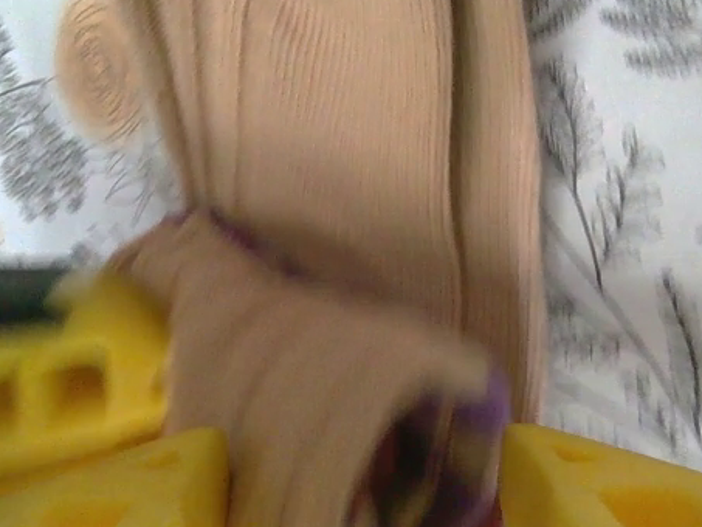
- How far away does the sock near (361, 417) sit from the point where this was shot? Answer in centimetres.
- 9.0 cm.
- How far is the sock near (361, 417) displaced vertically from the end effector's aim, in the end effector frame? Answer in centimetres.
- 0.8 cm up.
